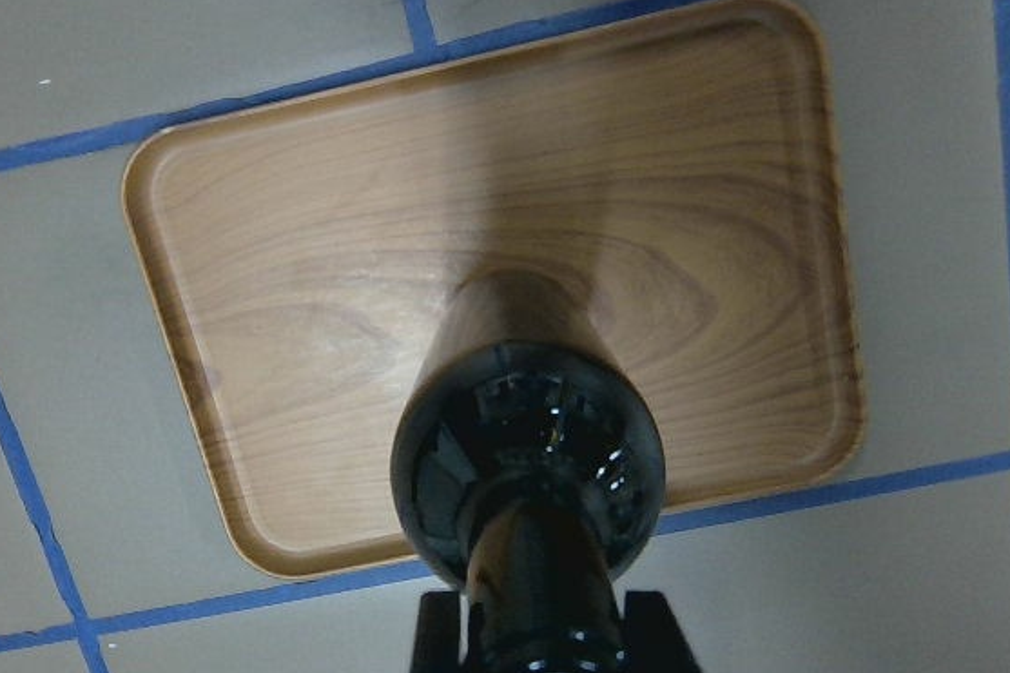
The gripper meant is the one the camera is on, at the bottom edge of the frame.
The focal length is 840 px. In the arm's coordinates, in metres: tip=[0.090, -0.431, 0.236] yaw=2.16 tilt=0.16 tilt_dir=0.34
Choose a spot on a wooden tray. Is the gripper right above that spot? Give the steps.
Wooden tray: at (642, 162)
Spot straight below the gripper: (522, 334)
Offset right in the picture: about 0.053 m
Offset up in the picture: about 0.079 m
Picture right, in the arm's axes = (cos(yaw), sin(yaw)) = (cos(2.16), sin(2.16)) = (-0.556, 0.831)
Picture up, in the arm's axes = (-sin(yaw), cos(yaw)) = (-0.831, -0.556)
Move = offset right * picture right + offset up * picture up = 0.053 * (-0.556, 0.831) + 0.079 * (-0.831, -0.556) = (-0.095, 0.000) m
New position = tip + move = (0.090, -0.431) + (-0.095, 0.000) = (-0.005, -0.431) m
Distance to move = sqrt((-0.095)^2 + 0.000^2) = 0.095 m
Lined up (within 0.02 m)? 0.095 >= 0.02, so no
